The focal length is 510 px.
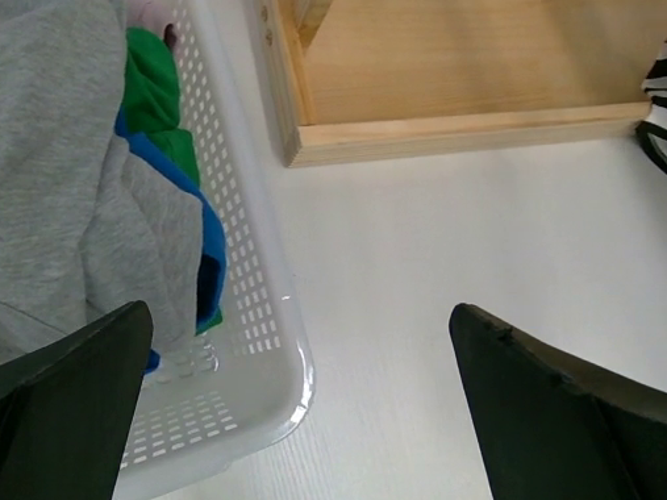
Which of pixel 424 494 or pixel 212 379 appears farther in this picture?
pixel 424 494

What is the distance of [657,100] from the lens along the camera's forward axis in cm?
51.0

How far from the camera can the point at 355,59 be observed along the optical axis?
0.473m

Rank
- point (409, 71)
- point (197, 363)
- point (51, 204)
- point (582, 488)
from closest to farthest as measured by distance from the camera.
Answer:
point (582, 488) → point (51, 204) → point (197, 363) → point (409, 71)

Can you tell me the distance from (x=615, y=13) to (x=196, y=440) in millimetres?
628

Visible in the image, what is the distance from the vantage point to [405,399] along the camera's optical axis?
422 mm

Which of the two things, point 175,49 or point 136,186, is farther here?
point 175,49

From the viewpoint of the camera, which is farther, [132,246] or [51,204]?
[132,246]

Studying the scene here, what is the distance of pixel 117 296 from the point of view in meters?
0.243

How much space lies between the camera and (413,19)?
503 mm

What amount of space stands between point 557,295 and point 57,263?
1.414ft

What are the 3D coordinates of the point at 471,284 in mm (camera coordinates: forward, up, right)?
(464, -31, 123)

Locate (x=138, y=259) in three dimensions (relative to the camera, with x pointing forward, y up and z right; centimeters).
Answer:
(23.9, -0.5, -9.2)

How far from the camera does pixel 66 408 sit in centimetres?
9.3

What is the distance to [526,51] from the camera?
53.8 cm

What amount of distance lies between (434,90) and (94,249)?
14.49 inches

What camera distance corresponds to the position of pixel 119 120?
311 mm

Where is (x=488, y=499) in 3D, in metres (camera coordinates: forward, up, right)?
(0.427, -0.206, 0.128)

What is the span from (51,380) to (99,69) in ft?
0.630

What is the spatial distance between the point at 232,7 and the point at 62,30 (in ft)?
0.870

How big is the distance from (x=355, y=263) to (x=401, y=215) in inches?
2.51

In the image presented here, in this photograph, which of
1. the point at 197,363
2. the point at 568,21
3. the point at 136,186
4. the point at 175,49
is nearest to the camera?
the point at 136,186

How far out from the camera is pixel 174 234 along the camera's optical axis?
0.879 ft
